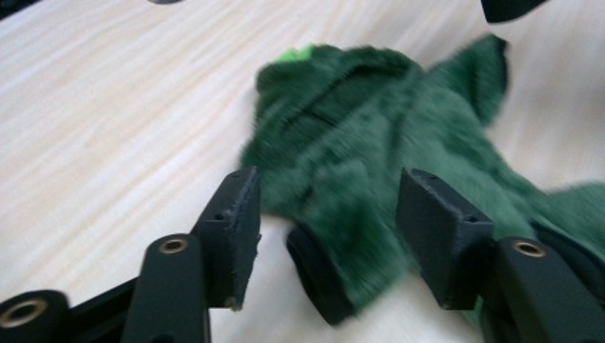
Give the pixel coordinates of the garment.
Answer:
(370,186)

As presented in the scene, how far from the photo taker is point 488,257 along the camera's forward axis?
70 millimetres

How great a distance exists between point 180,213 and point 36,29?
23.8cm

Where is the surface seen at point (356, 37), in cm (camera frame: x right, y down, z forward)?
(4.5, -11.4, 26.3)

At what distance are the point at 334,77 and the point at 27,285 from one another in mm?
209

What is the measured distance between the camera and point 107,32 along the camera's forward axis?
270 mm

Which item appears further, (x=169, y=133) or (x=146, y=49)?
(x=146, y=49)

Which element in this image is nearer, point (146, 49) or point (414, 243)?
point (414, 243)

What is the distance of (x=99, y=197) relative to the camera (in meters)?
0.19

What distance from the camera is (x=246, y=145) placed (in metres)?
0.20

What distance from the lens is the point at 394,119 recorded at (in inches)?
6.92

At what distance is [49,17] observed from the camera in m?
0.28

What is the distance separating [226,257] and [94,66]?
0.833 feet

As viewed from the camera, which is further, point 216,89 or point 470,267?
point 216,89

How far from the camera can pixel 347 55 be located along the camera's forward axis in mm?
208

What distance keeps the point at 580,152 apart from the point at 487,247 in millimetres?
200

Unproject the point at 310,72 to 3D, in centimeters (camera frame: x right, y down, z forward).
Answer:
(0.5, -6.4, 19.9)

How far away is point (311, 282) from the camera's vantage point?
0.453 ft
